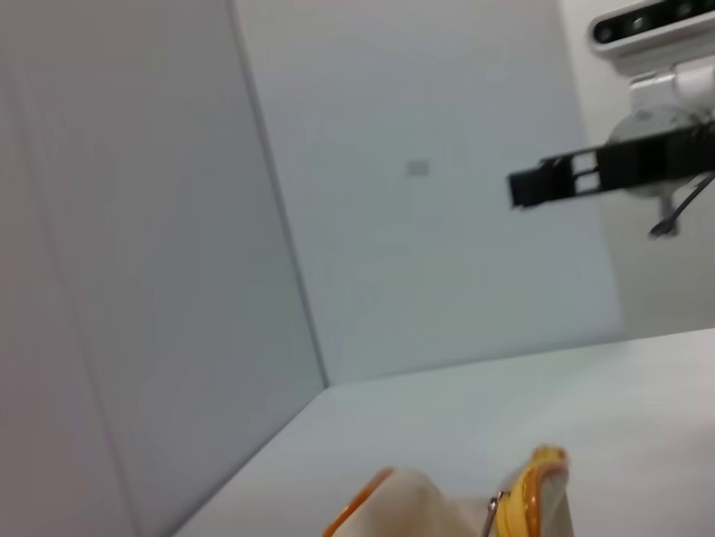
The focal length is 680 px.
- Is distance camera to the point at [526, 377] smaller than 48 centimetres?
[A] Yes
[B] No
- B
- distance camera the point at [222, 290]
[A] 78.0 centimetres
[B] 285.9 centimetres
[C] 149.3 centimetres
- A
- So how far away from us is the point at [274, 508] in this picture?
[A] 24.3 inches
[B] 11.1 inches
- A
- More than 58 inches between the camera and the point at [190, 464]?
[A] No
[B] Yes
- A
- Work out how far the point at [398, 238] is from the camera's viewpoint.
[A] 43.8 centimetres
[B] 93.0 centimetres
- B
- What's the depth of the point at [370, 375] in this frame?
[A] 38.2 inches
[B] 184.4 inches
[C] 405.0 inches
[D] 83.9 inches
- A
